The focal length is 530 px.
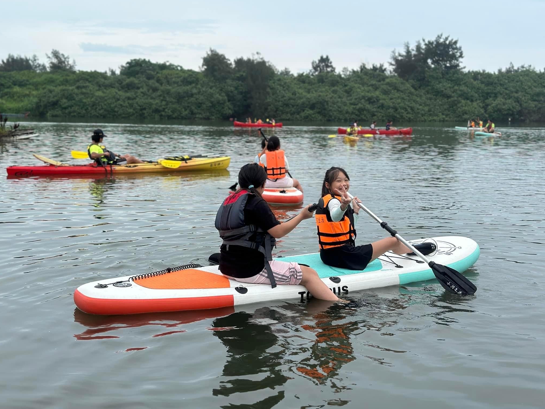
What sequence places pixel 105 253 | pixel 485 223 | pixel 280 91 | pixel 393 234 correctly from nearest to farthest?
pixel 393 234 < pixel 105 253 < pixel 485 223 < pixel 280 91

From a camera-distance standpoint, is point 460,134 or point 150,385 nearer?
point 150,385

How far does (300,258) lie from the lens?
5828 millimetres

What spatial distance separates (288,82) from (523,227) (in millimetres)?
57202

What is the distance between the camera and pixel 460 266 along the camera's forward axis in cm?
603

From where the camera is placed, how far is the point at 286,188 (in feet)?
34.3

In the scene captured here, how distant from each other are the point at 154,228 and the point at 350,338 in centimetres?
449

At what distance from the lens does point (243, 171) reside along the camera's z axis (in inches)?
181

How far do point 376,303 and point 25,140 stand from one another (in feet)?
75.4

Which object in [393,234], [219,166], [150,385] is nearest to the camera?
[150,385]

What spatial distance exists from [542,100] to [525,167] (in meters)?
52.2

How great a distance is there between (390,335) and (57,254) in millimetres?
4286

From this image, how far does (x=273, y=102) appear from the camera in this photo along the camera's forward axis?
59.6 metres

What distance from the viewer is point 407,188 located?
12.2 m

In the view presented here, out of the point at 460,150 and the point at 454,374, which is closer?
the point at 454,374

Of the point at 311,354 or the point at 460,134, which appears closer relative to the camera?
the point at 311,354

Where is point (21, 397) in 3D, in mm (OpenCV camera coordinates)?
(-1637, 1257, 3448)

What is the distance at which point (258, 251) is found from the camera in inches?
191

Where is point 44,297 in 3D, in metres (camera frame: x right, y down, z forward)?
(-2.23, 0.91, 5.17)

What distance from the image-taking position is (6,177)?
41.7 ft

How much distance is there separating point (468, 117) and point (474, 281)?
58606 mm

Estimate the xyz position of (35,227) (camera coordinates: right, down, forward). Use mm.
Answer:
(-3555, 344, 7938)

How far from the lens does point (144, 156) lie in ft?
62.5
